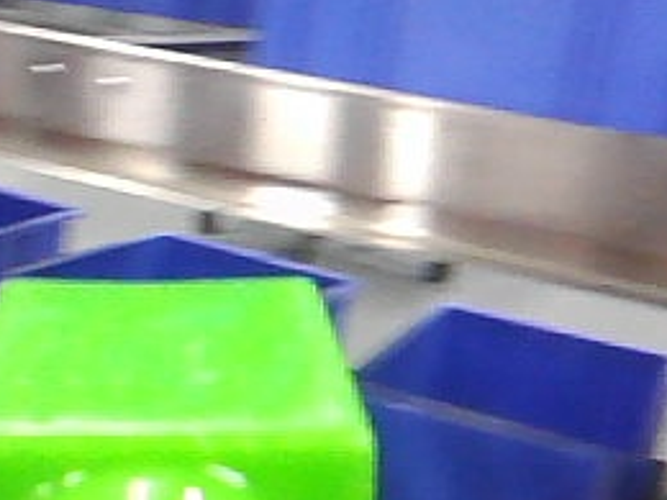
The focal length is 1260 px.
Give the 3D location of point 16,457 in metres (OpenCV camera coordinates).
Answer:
(-0.023, 0.015, 0.090)

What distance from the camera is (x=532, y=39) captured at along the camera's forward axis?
86.9 cm

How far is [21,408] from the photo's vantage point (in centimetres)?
9.3

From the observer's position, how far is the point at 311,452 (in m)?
0.092

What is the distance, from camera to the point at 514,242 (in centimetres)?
85.4

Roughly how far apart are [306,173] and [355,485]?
31.32 inches

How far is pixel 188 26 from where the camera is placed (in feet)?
4.314

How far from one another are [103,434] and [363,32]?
829 millimetres

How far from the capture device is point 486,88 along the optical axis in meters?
0.886

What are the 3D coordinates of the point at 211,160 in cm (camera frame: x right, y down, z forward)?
(-8.7, -6.5, 90.8)

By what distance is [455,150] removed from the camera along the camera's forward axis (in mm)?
852

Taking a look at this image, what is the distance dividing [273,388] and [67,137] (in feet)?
2.834

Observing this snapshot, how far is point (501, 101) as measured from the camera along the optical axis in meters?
0.885

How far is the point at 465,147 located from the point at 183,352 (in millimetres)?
754

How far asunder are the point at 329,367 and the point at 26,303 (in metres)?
0.031

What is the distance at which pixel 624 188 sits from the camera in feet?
2.728

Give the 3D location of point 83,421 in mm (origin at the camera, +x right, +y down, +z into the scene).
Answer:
(-18, 13, 92)
